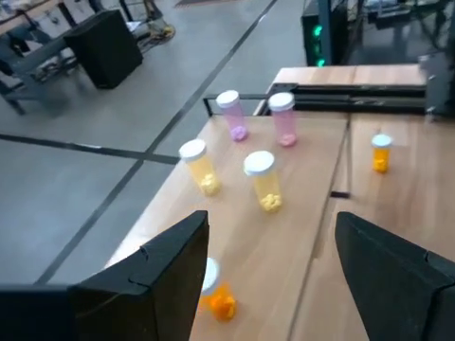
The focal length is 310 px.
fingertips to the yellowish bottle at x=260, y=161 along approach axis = 16cm
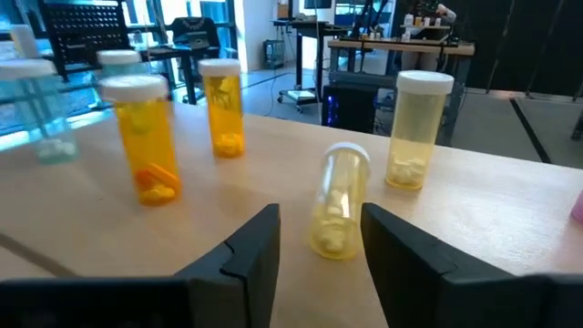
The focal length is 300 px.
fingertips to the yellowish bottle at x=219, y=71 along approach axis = 9cm
